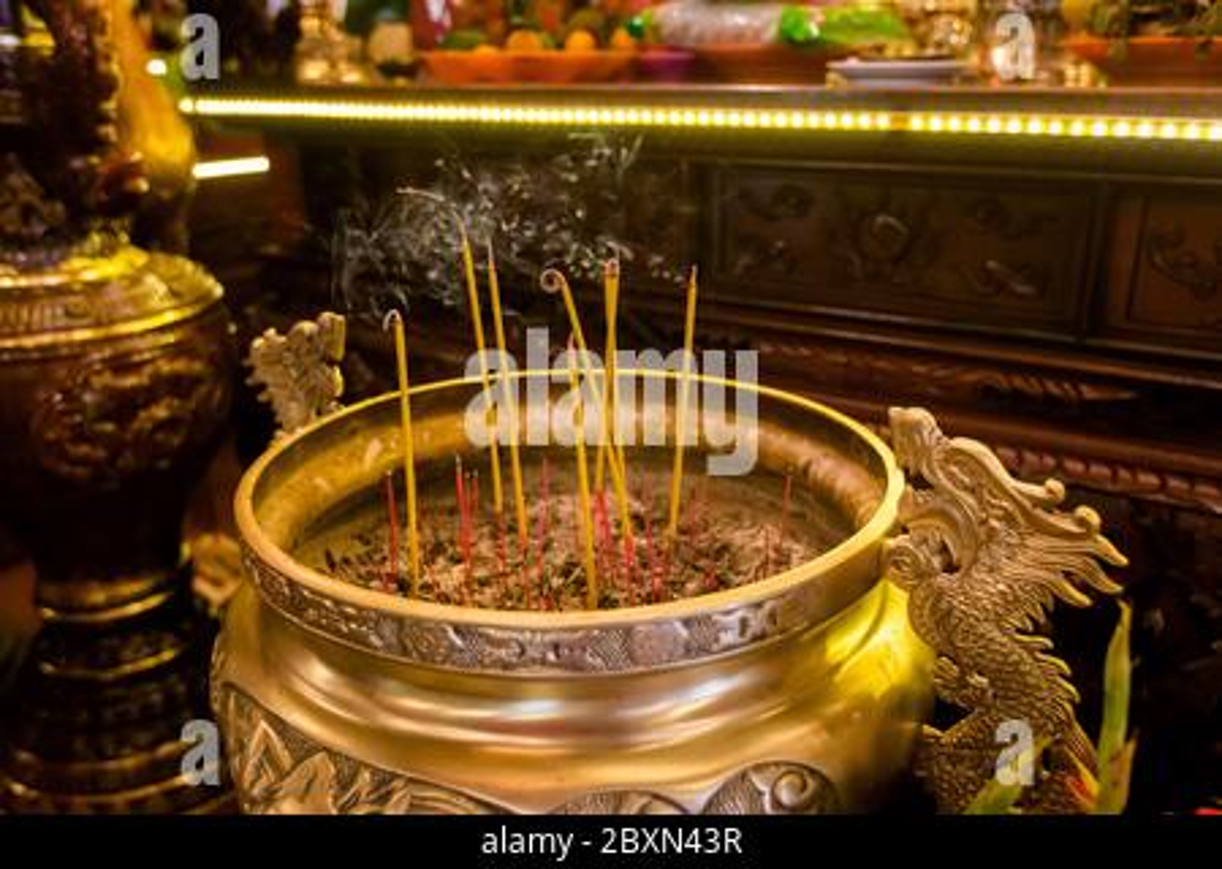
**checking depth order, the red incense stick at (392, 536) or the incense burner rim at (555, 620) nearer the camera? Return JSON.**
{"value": "incense burner rim"}

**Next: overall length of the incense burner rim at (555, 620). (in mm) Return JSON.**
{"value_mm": 322}

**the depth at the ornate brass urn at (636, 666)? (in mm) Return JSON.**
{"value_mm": 800}

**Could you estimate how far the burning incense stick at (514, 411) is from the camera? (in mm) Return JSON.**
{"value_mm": 1054}

